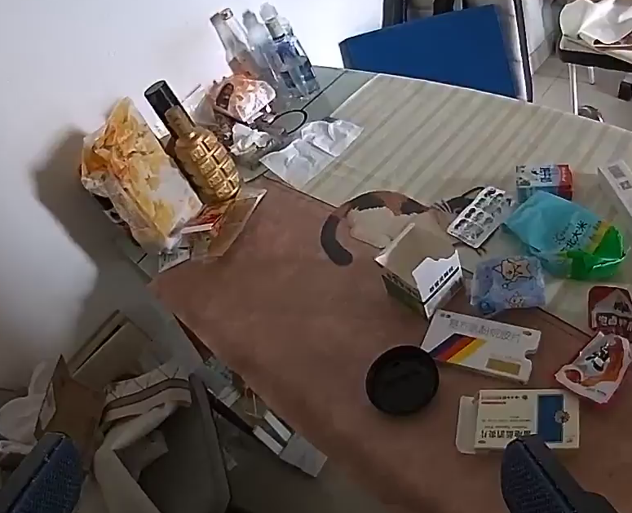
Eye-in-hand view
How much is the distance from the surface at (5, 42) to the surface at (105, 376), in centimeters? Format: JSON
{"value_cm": 79.8}
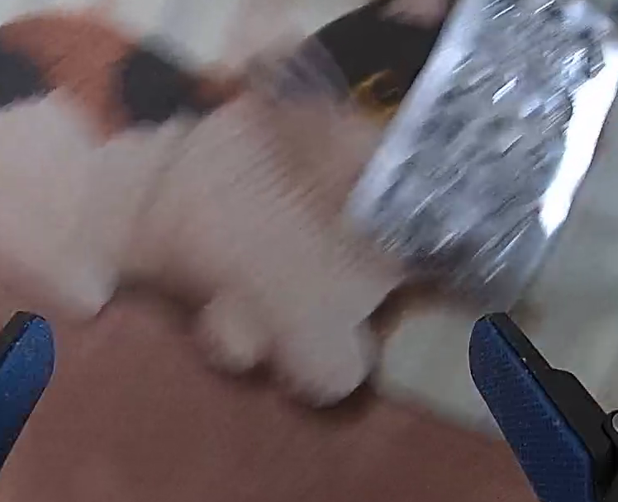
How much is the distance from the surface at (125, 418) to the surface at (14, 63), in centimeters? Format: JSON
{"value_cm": 14.1}
